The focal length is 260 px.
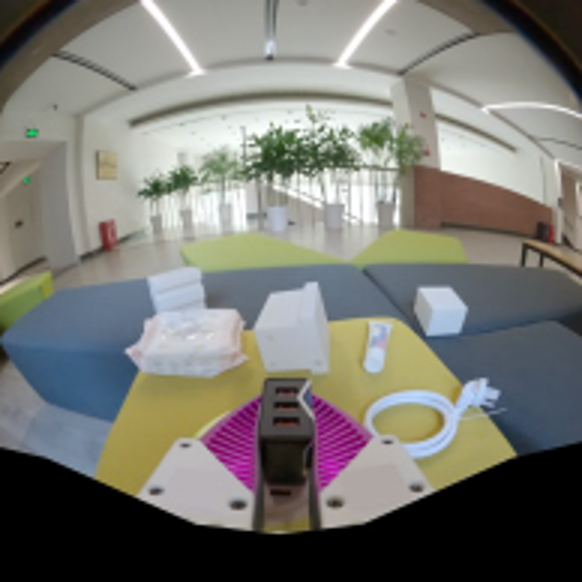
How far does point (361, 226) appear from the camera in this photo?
4.322 metres

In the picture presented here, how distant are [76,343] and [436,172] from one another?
17.594 feet

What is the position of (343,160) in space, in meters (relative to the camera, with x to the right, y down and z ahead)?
(0.839, -2.045, 3.703)

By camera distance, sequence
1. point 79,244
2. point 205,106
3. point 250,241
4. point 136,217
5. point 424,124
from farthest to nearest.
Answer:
point 136,217 → point 205,106 → point 424,124 → point 79,244 → point 250,241

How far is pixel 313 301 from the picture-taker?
314 mm

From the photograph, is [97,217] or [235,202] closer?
[97,217]

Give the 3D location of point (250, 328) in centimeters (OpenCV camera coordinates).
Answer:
(-7.7, 7.2, 49.6)

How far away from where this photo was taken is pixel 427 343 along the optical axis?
0.422 meters

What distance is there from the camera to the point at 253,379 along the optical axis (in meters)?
0.298

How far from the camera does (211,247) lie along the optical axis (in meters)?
1.233

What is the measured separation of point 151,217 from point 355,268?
5.673 m

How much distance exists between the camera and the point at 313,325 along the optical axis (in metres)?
0.282

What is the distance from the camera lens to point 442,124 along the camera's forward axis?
188.24 inches

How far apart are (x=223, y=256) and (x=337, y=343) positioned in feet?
2.739

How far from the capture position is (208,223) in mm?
5576

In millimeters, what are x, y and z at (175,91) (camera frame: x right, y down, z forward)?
(-2301, -4136, 3765)

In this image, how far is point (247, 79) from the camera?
12.814ft

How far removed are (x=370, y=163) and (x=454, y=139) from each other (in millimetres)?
3634

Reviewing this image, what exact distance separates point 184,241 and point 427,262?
3.884 metres

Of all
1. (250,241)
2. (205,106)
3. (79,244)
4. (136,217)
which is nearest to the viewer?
(250,241)

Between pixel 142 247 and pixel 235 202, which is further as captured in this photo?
pixel 235 202

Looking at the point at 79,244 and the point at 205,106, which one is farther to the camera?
the point at 205,106

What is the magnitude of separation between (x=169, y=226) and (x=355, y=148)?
14.471 feet
